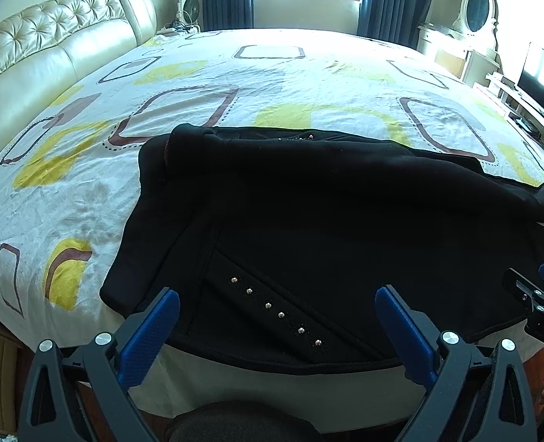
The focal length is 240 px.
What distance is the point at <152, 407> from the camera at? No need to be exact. 12 centimetres
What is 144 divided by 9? 144 divided by 9 is 16.
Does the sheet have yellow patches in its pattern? Yes, the sheet has yellow patches in its pattern.
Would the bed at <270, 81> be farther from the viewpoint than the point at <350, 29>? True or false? false
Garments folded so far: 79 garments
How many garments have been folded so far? 79 garments have been folded so far.
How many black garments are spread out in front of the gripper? There is one black garment.
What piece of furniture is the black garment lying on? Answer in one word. Bed
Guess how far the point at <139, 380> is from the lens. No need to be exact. 6 centimetres
